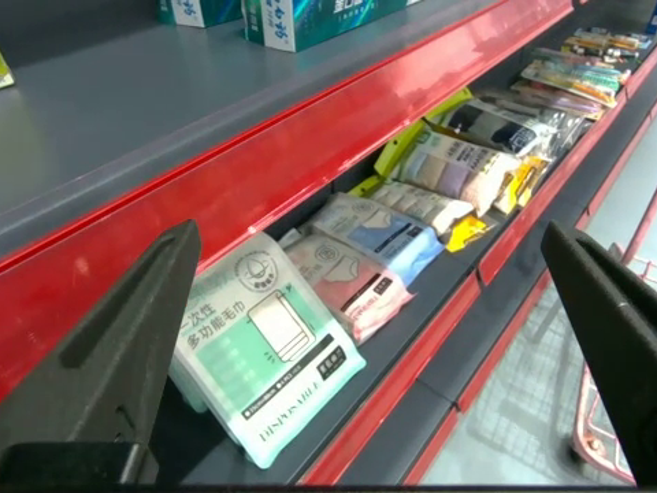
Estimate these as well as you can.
farther from camera: the white-and-mint packet at pixel column 267, row 336 or the red-edged shelf at pixel column 355, row 102?
Answer:
the white-and-mint packet
Not the pixel distance, the real one: how far is pixel column 531, row 452 from the red-edged shelf at pixel column 355, row 102 (centimetres)?
Answer:
~103.9 centimetres
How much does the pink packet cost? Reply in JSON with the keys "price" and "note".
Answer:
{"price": null, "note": "The photo doesn't show what the pink packet costs."}
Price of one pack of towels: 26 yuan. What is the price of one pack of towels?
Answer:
One pack of towels costs 26 yuan.
Pixel column 461, row 410: more than 50 centimetres from the lens or not? Answer yes or no.
Answer:
yes
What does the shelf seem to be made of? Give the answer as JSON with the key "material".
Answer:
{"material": "painted metal"}
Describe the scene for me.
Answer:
This looks like a store aisle, seen at a tilt past two dark gripper fingers. Grey shelves with red edges hold a row of packets in mint, pink, blue and other colours, with green boxes on the shelf above. Part of a cart with a wire basket can be seen on the right.
distance from the white-and-mint packet at pixel column 267, row 336 to pixel column 461, row 410 (centimetres)?
Answer:
~64.6 centimetres
